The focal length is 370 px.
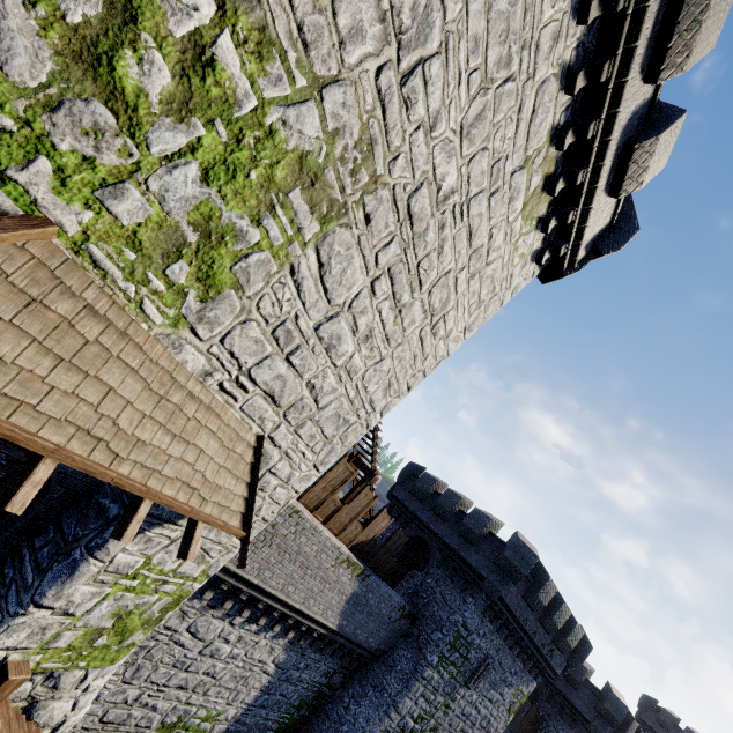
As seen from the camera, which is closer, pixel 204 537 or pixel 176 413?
pixel 176 413

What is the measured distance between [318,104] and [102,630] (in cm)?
879

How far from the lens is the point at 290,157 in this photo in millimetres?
4205

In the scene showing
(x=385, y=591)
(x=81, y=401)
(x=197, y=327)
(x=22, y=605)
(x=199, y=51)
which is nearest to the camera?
(x=199, y=51)

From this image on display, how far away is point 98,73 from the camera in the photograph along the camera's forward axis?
9.45 feet

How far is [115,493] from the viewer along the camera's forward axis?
5597 mm

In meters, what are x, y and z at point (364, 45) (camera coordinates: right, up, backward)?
(-0.02, 3.55, -4.08)

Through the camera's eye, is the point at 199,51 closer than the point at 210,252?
Yes

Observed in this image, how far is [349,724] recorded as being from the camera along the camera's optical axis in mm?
17056

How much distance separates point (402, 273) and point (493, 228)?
8.62ft

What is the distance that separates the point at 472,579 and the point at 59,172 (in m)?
22.7

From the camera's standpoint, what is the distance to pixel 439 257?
707 cm

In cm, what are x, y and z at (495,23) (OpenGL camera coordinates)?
(177, 471, -506)

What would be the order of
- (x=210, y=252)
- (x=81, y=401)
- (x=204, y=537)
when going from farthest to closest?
(x=204, y=537) > (x=210, y=252) > (x=81, y=401)

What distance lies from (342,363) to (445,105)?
14.1 feet

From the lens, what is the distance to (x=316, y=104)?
407 cm

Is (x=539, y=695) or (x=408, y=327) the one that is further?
(x=539, y=695)

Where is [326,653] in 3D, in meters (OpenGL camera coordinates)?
(-1.80, -12.99, -16.81)

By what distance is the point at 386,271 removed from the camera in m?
6.29

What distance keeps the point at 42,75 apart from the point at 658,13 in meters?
9.60

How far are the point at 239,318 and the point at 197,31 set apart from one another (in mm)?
2833

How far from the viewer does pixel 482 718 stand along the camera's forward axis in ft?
68.1

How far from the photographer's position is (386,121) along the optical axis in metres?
4.76
